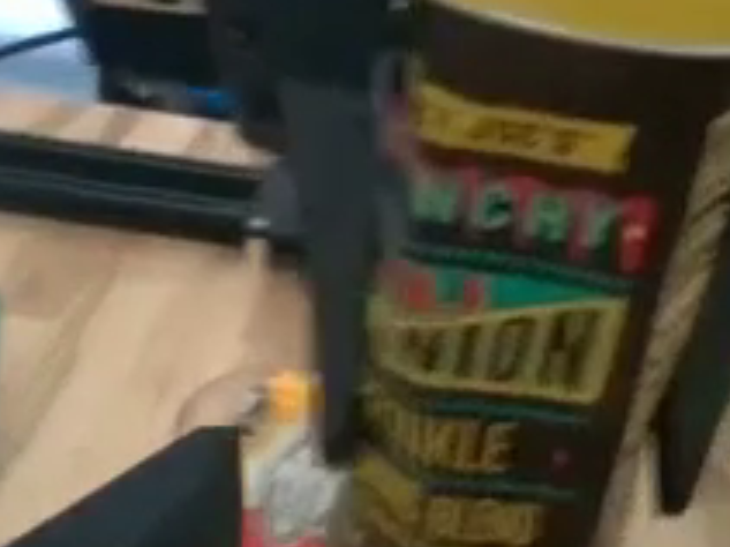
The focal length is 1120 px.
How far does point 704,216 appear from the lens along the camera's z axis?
0.460ft

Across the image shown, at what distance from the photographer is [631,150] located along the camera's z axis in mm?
130

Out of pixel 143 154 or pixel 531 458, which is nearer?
pixel 531 458

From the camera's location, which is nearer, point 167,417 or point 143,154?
point 167,417

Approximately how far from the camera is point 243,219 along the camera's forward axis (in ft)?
2.137

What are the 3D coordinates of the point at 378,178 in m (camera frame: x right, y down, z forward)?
(0.002, -0.014, 0.168)

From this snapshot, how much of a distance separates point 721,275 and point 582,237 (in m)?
0.037

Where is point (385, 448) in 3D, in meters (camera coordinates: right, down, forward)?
(0.003, 0.025, 0.160)

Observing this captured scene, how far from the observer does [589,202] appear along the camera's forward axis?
13.4 cm

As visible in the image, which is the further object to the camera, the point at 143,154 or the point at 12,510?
the point at 143,154

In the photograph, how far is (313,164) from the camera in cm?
17.2

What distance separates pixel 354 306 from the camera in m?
0.167

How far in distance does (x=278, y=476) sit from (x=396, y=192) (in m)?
0.191

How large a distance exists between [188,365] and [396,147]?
410 mm

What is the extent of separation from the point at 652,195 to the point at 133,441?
0.388 meters

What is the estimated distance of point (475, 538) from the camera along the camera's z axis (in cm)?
15.8

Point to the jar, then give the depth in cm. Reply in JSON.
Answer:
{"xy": [555, 261], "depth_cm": 13.9}

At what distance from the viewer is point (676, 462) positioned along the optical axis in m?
0.159
